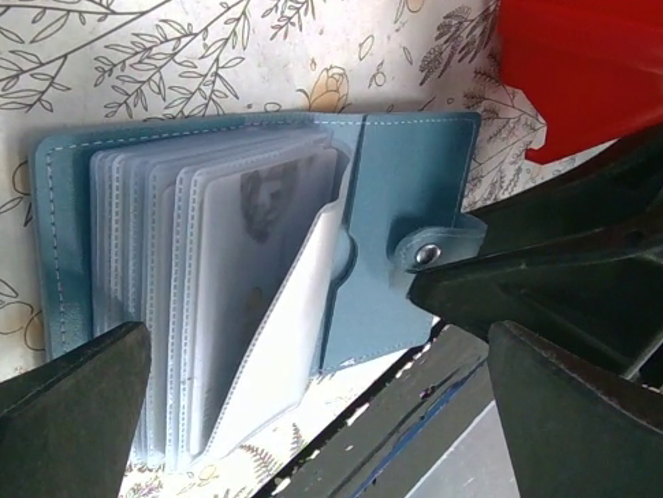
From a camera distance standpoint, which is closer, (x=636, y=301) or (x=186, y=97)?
(x=186, y=97)

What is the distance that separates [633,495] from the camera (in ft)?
0.261

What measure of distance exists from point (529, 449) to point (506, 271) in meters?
0.094

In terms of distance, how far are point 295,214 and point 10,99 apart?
0.246 feet

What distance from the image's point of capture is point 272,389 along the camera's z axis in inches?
7.28

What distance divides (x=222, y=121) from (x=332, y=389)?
0.145 metres

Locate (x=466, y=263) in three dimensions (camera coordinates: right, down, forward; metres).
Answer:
(0.049, 0.005, 0.213)

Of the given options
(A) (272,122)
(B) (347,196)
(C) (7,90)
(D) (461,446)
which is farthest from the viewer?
(D) (461,446)

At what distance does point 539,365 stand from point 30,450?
0.090 m

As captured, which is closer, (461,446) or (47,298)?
(47,298)

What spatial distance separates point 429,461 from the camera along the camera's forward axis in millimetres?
377

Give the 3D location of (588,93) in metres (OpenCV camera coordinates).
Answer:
(0.094, -0.057, 0.215)

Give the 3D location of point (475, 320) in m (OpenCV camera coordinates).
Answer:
(0.053, 0.027, 0.220)

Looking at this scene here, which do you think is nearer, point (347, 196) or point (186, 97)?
point (186, 97)

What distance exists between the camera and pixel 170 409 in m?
0.157

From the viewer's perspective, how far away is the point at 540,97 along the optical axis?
0.769ft

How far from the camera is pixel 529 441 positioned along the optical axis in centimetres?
12.0

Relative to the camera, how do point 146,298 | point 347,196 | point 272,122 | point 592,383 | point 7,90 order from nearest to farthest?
point 592,383, point 7,90, point 146,298, point 272,122, point 347,196

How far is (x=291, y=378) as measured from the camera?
0.646ft

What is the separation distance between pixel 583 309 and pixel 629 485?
5.25 inches

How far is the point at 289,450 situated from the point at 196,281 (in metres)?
0.145

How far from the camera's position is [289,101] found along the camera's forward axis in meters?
0.176

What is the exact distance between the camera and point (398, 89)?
20.8 cm
